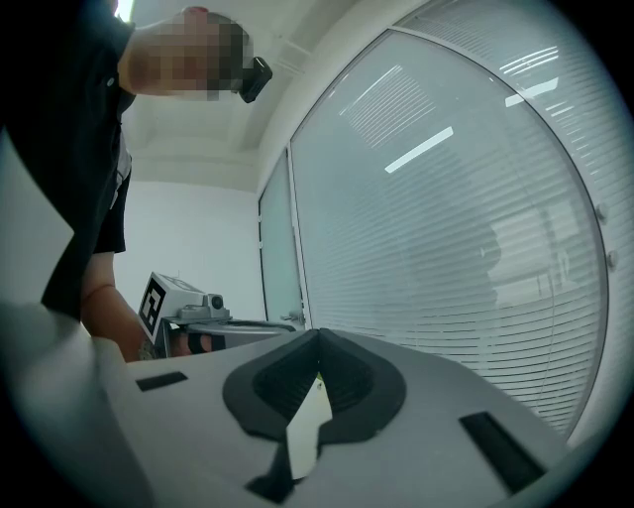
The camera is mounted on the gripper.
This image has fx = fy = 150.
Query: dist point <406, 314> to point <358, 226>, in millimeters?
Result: Close to 347 millimeters.
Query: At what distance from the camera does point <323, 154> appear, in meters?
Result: Maybe 0.725 meters.
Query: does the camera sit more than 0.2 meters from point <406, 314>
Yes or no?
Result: Yes
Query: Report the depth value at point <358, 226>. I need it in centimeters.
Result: That's 55.8 centimeters.
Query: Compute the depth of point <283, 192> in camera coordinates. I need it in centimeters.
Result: Somewhere near 110.4 centimeters.
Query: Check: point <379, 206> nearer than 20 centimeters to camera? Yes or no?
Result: No
